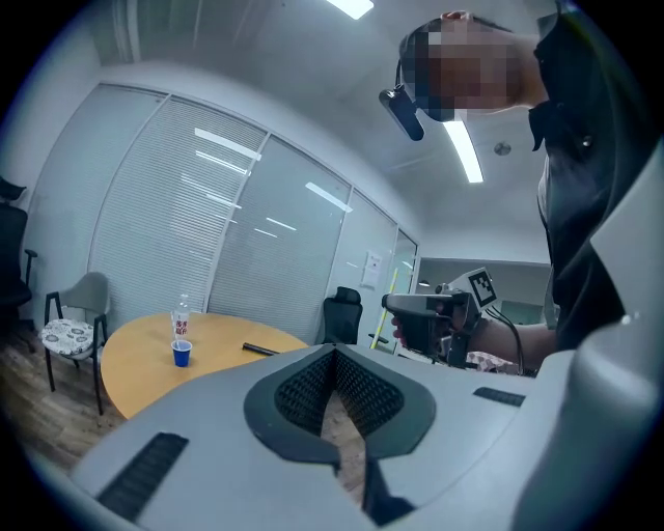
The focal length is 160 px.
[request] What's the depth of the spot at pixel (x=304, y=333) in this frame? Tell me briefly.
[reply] 1.56 m, roughly.
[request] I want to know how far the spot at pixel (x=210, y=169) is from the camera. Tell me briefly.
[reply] Roughly 0.96 m from the viewpoint.
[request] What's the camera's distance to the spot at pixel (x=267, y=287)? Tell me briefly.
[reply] Around 1.32 m.
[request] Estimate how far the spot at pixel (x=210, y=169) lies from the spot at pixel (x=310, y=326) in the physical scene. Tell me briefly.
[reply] 1.75 m
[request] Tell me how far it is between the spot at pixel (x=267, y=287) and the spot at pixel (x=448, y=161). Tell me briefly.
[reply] Just about 2.98 m.
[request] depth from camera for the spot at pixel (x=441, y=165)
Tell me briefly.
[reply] It's 1.93 m away.
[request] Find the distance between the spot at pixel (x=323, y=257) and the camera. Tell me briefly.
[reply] Estimated at 1.66 m.
